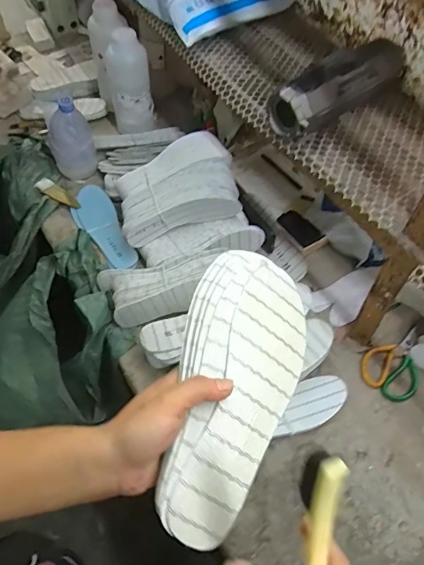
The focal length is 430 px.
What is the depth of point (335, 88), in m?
0.63
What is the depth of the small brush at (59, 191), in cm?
96.5
